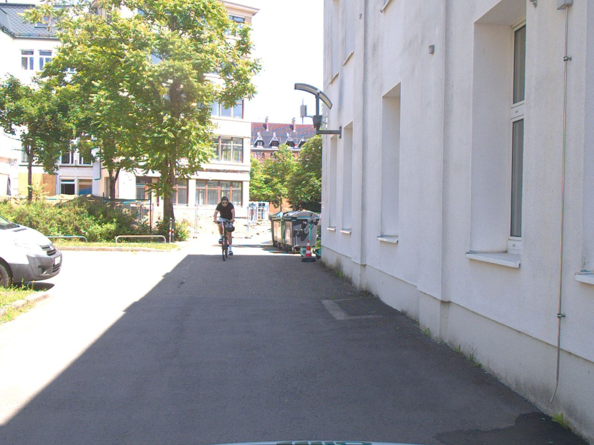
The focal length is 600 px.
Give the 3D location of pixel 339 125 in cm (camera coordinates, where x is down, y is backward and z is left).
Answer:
(-222, -1433, -101)

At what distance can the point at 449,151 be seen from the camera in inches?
264

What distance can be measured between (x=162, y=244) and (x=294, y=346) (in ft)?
55.7

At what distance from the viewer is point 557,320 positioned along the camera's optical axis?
4525mm

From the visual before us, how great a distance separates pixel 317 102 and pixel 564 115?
9.73 m

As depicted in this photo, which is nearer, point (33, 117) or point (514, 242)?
point (514, 242)

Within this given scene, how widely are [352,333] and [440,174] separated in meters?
2.12

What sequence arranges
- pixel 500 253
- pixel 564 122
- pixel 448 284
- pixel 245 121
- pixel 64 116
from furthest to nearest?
pixel 245 121 > pixel 64 116 > pixel 448 284 > pixel 500 253 > pixel 564 122

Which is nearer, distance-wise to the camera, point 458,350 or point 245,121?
point 458,350

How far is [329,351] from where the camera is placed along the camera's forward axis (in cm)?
649

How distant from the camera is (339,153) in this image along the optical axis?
14238 mm

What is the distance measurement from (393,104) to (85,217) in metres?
19.8

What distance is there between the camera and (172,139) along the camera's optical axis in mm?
28480

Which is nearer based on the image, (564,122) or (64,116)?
(564,122)

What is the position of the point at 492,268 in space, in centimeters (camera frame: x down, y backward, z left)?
(42, -567, -184)

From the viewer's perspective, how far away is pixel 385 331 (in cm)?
739

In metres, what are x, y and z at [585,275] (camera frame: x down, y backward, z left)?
(0.34, -4.08, -1.95)

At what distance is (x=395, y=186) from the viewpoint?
1007 centimetres

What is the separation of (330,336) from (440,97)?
298 centimetres

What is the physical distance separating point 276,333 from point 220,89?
66.5ft

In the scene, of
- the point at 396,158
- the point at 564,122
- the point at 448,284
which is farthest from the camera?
the point at 396,158

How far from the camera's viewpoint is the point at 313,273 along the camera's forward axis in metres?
14.2

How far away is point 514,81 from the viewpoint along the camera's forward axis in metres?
6.14
